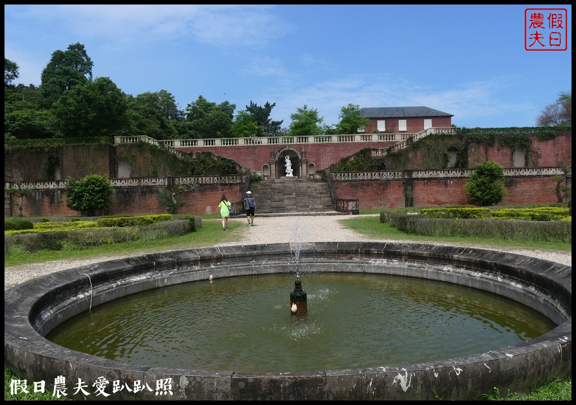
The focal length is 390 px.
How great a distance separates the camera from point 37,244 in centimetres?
1076

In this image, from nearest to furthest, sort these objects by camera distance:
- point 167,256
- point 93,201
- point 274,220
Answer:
1. point 167,256
2. point 274,220
3. point 93,201

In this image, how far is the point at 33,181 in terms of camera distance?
27078mm

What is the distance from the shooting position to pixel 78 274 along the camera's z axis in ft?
21.9

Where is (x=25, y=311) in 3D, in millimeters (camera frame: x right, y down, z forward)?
(-3329, 1385, 4945)

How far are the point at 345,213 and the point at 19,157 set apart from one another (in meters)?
30.4

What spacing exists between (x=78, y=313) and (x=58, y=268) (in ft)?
8.92

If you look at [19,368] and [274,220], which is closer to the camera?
[19,368]

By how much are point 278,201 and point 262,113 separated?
50.5 meters

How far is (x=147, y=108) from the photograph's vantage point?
5122cm

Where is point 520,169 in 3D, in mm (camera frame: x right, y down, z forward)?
(15557, -2239, 26125)

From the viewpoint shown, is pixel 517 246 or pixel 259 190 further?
pixel 259 190

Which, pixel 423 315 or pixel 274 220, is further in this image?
pixel 274 220

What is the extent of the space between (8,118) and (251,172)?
93.5ft

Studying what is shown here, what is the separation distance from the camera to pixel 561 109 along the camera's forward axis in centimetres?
5919

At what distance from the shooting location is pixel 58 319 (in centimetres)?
587

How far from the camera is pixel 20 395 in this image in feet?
11.0

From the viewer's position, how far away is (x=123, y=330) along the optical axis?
18.6ft

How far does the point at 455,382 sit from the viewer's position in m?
3.14

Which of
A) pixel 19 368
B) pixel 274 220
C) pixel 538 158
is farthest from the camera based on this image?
pixel 538 158

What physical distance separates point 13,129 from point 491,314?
47.1 meters

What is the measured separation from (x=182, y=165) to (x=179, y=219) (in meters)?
17.2

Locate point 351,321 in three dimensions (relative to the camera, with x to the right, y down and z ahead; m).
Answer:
(0.91, 1.72, 5.64)
